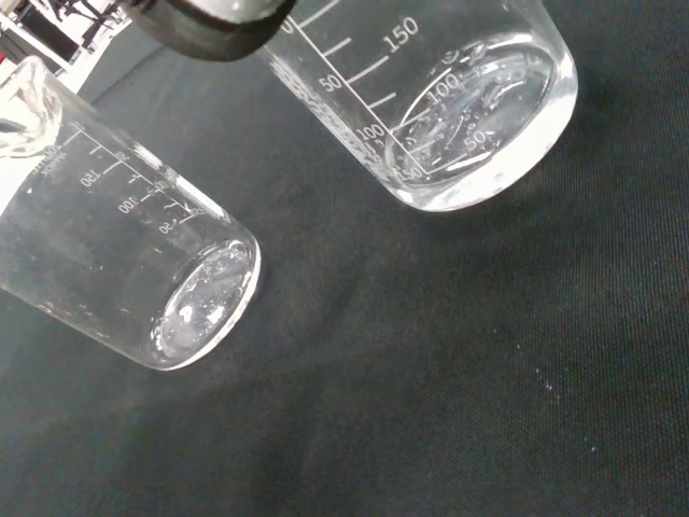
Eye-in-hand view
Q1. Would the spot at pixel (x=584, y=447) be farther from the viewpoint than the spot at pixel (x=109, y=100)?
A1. no

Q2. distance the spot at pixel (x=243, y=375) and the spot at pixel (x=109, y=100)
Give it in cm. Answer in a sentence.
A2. Measured point to point, the spot at pixel (x=243, y=375) and the spot at pixel (x=109, y=100) are 42.0 cm apart.

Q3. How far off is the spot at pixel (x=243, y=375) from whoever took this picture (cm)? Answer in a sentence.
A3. Seen from the camera, the spot at pixel (x=243, y=375) lies at a depth of 20.5 cm.

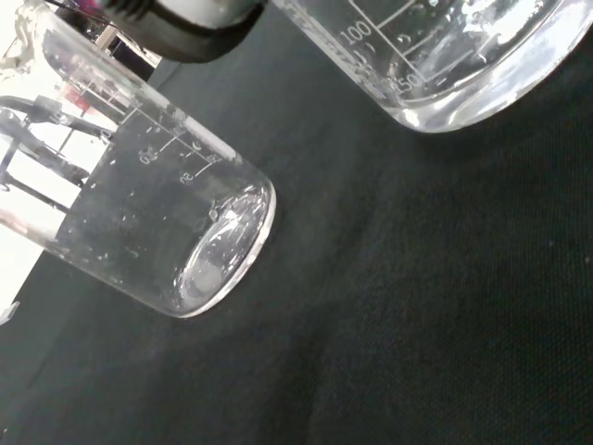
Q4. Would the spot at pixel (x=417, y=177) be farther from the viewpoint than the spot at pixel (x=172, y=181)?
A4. no

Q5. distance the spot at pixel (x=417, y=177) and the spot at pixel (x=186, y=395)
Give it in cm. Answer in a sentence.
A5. Measured point to point, the spot at pixel (x=417, y=177) and the spot at pixel (x=186, y=395) are 9.2 cm apart.

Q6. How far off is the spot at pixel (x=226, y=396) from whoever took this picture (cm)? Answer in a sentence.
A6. Seen from the camera, the spot at pixel (x=226, y=396) lies at a depth of 15.1 cm.

